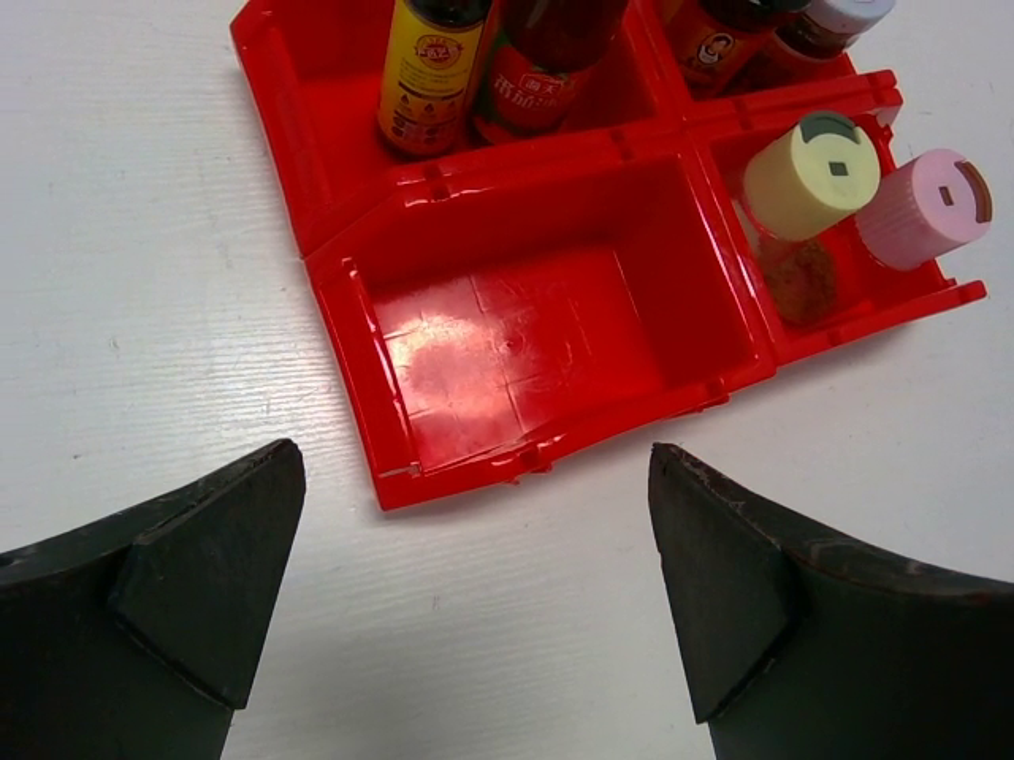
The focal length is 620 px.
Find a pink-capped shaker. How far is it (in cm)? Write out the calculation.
Pixel: (930, 206)
Endpoints: (902, 167), (944, 252)
Span in the image = √((944 − 902)² + (252 − 167)²) = 95 px
Physical span ≈ 4.3 cm
Distance = focal length × physical span / span in the image = 620 × 4.3 / 95 = 28.1 cm
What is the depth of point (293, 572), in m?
0.278
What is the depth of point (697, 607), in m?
0.113
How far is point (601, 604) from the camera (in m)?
0.313
